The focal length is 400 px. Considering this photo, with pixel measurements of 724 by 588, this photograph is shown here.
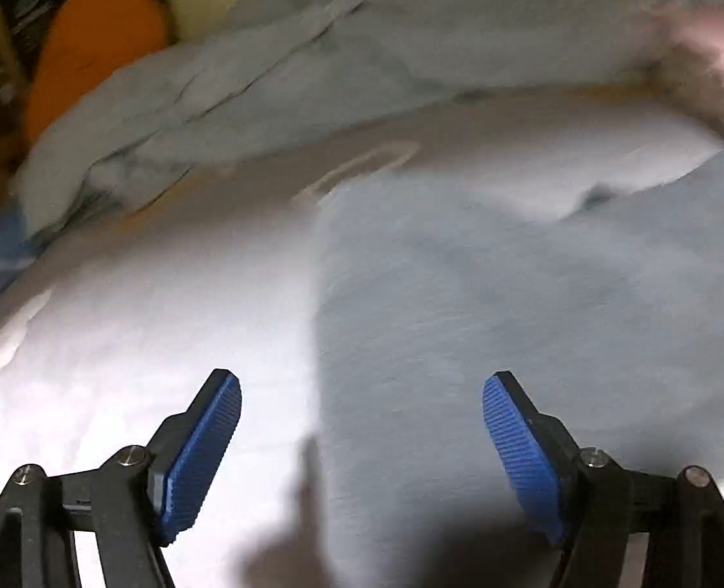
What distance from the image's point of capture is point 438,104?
454 millimetres

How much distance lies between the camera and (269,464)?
0.152 m

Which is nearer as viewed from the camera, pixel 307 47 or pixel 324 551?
pixel 324 551

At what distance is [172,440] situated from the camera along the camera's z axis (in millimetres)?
77

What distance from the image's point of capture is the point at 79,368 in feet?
0.780

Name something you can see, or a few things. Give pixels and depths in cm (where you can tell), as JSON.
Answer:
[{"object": "soft grey fleece garment", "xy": [588, 292]}, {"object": "white bedsheet", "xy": [115, 357], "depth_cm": 23.7}]

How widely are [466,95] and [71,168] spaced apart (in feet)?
1.979

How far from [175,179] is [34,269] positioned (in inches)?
10.83

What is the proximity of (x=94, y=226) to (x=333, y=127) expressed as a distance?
0.380m

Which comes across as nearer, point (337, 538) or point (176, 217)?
point (337, 538)

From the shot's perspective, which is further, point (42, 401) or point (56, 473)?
point (42, 401)

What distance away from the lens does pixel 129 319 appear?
269 mm

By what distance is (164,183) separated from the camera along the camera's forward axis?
0.511 meters

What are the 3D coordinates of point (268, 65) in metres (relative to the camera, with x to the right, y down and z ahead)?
(-0.142, -0.342, 0.518)

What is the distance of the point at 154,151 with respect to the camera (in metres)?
0.521

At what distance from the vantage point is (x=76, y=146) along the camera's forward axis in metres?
0.495

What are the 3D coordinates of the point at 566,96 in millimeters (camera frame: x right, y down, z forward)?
(240, -227, 378)

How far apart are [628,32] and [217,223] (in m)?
0.562
